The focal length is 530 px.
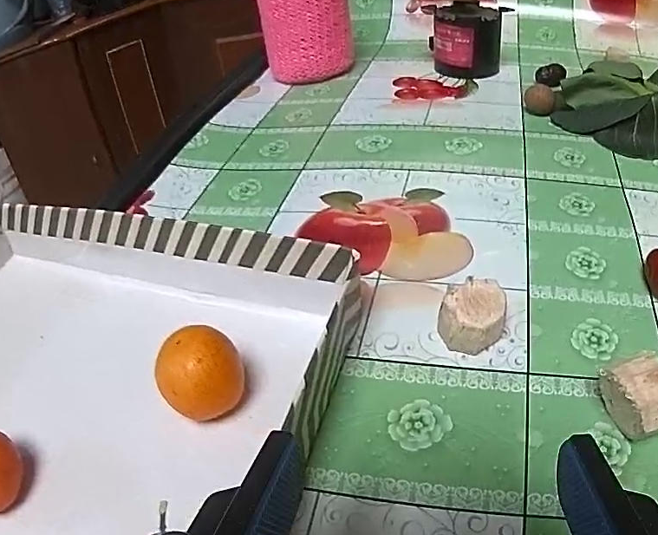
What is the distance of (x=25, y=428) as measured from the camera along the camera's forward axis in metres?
0.19

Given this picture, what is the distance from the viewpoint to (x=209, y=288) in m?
0.24

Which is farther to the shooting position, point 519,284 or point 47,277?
point 47,277

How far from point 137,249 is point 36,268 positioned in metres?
0.08

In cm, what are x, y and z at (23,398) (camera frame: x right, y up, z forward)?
(-13.9, -5.3, 20.6)

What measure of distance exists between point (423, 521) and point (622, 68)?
35.5 cm

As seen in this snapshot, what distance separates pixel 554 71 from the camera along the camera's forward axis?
1.251 ft

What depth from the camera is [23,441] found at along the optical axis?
0.620 ft

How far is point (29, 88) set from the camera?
4.129 ft

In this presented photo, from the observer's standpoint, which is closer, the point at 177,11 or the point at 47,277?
the point at 47,277

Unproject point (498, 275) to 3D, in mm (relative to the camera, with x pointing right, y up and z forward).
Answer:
(77, -3, 234)

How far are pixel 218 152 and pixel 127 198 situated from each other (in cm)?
7.4

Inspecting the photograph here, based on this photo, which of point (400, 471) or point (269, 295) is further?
point (269, 295)

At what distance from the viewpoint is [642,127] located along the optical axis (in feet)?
0.98

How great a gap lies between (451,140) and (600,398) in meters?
0.20

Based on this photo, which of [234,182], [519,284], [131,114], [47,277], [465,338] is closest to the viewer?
[465,338]

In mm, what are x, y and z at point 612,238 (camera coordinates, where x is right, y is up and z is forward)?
(141, 17, 242)

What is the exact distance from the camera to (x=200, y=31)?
127.0cm

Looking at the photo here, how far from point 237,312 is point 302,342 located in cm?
3.6

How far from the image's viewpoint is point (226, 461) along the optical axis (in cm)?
17.6

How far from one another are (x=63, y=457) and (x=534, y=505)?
6.88 inches

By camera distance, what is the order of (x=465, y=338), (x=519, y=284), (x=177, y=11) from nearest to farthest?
(x=465, y=338) → (x=519, y=284) → (x=177, y=11)

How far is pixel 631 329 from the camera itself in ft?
0.65
